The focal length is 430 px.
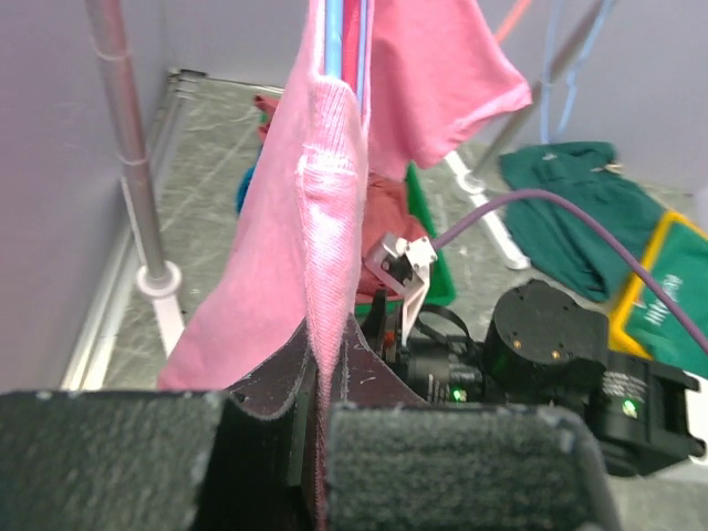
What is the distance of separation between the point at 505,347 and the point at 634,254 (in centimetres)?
69.7

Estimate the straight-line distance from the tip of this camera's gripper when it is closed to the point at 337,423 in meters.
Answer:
0.117

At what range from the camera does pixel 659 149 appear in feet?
3.009

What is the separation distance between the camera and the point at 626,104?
0.829 m

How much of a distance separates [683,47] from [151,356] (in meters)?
0.968

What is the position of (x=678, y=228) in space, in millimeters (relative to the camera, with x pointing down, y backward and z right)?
(-76, -814, 620)

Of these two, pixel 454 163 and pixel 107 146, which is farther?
pixel 454 163

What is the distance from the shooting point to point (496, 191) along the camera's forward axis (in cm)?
84.4

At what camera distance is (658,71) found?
76.8 centimetres

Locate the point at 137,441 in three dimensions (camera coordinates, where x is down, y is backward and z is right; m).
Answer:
(0.013, -0.032, -0.016)

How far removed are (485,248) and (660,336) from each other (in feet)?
0.997

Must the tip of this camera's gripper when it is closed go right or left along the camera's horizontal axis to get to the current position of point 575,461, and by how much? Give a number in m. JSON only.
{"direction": "right", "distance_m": 0.022}

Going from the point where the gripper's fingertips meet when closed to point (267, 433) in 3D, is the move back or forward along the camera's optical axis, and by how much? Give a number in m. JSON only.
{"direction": "back", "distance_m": 0.105}

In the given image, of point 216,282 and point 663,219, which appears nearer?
point 216,282

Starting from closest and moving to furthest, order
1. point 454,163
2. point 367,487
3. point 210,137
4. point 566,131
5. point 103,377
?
point 367,487
point 103,377
point 210,137
point 454,163
point 566,131

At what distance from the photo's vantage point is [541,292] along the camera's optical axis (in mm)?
275

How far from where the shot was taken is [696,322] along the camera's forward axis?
0.746 meters

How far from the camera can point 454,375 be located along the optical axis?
0.316m

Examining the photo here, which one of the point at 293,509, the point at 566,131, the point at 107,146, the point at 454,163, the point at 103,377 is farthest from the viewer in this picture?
the point at 566,131

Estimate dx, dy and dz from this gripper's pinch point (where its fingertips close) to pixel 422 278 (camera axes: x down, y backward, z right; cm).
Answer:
(-1.1, -15.7, 5.5)

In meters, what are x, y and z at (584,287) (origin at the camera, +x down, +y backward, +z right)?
(0.034, -0.770, 0.415)

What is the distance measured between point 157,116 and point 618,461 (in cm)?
79.4

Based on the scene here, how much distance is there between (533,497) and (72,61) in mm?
554

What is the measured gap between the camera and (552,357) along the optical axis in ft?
0.823

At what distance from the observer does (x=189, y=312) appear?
58.2 cm

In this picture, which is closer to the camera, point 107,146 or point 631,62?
point 107,146

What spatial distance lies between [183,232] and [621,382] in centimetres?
56.7
